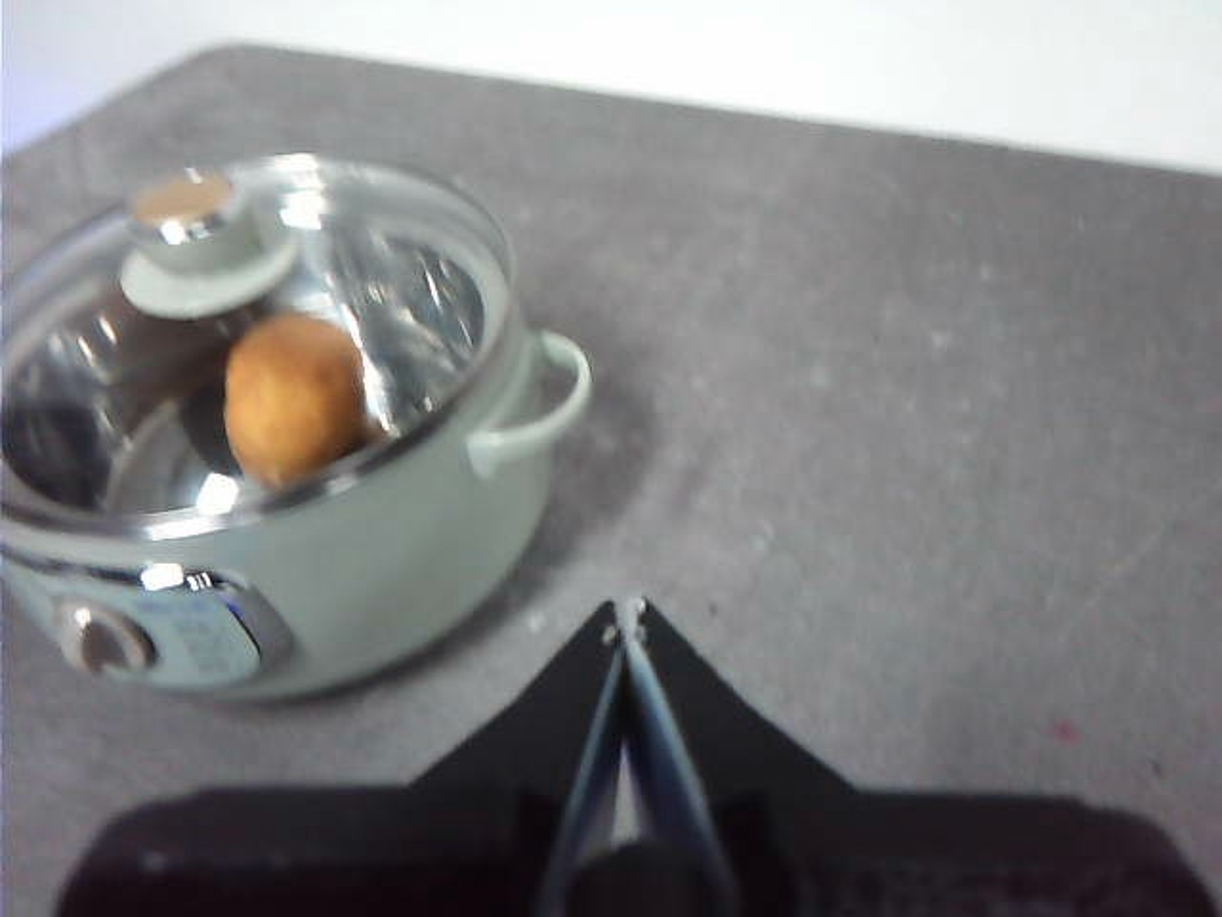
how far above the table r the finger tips 243 mm
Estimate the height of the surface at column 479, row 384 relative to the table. 131 mm
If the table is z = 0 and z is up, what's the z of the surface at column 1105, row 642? 0 mm
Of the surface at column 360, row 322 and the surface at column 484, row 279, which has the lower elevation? the surface at column 360, row 322
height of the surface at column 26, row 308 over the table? 133 mm
